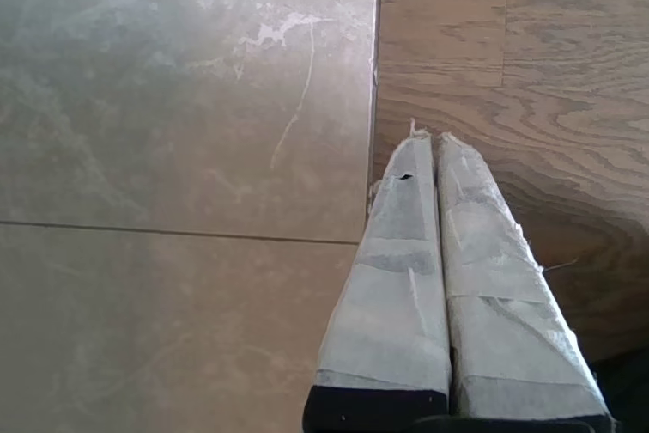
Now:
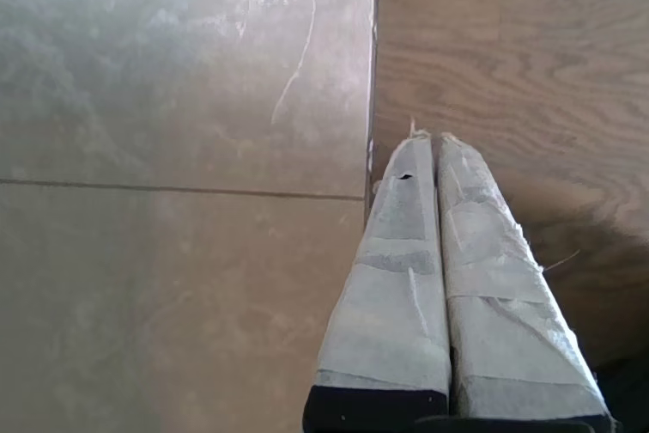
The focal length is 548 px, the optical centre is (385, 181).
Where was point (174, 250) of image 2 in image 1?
[173, 293]
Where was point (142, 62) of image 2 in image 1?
[138, 104]
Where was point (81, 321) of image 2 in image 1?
[80, 362]
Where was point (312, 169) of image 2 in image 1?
[311, 214]
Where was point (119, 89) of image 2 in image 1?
[116, 132]
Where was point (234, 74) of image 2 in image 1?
[232, 117]
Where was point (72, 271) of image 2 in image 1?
[71, 312]
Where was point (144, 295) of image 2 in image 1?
[144, 336]
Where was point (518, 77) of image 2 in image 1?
[521, 122]
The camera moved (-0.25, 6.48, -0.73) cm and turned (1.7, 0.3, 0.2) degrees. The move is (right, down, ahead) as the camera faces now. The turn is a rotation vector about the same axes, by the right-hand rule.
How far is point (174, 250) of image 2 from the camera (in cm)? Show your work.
Match in image 1: (173, 293)
Lens distortion: small
Without the rotation = (173, 293) rotated by (-1.7, -0.3, -0.2) degrees = (169, 311)
Disparity in y = 311 − 250 = 61 px
Pixels from centre = 311 − 181 = 130 px
Depth = (focal length × move down − pixels from centre × move ahead) ÷ disparity = (548 × 6.48 − 130 × (-0.73)) ÷ 61 = (3551.04 − (-94.9)) ÷ 61 = 3645.94 ÷ 61 = 59.8 cm
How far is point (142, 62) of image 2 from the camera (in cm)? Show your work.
Match in image 1: (138, 104)
Lens distortion: small
Without the rotation = (138, 104) rotated by (-1.7, -0.3, -0.2) degrees = (135, 121)
Disparity in y = 121 − 62 = 59 px
Pixels from centre = 121 − 181 = -60 px
Depth = (focal length × move down − pixels from centre × move ahead) ÷ disparity = (548 × 6.48 − (-60) × (-0.73)) ÷ 59 = (3551.04 − 43.8) ÷ 59 = 3507.24 ÷ 59 = 59.4 cm
